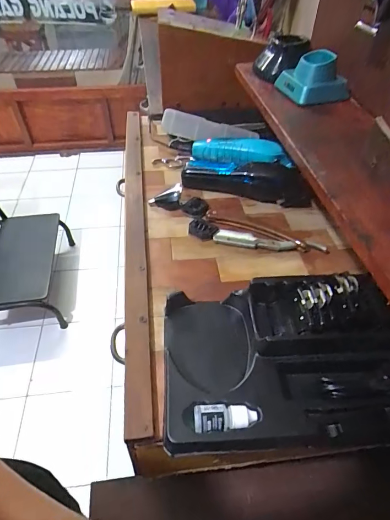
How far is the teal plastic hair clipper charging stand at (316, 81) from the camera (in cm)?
44.2
